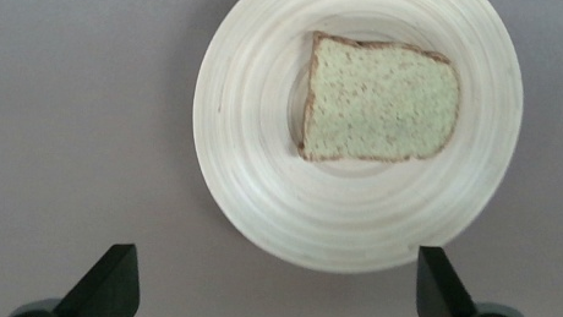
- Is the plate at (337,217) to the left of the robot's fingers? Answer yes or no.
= no
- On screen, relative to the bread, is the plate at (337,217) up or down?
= down
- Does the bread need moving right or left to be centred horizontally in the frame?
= left
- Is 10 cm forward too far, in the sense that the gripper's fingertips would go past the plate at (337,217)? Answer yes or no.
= no
